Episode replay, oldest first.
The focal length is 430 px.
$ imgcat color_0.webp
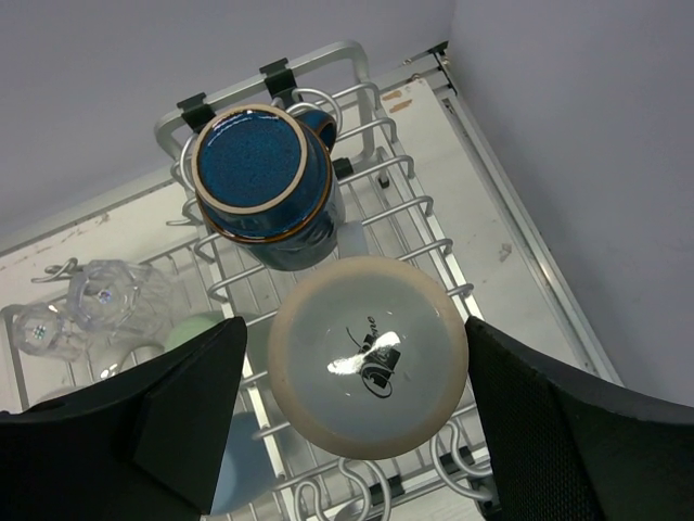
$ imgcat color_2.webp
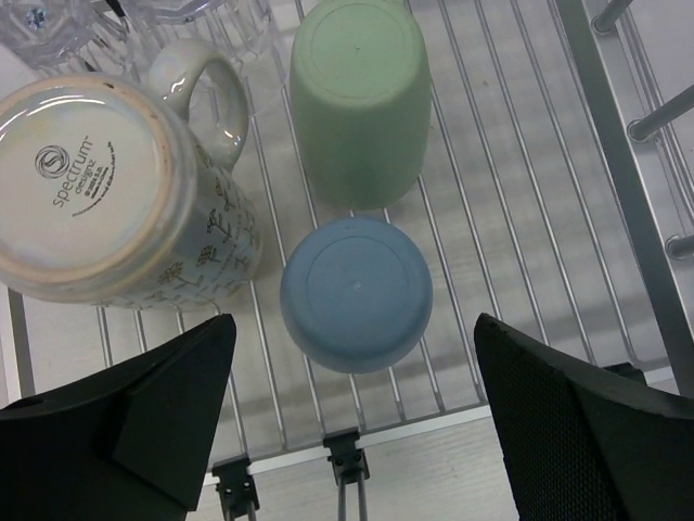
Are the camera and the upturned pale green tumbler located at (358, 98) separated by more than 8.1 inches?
No.

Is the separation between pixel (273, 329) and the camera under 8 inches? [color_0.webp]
Yes.

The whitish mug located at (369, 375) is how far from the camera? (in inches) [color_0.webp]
5.6 inches.

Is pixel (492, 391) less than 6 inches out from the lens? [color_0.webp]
Yes.

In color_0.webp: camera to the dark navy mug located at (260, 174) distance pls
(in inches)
7.0 inches.

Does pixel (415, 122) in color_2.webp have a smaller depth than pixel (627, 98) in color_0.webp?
Yes.

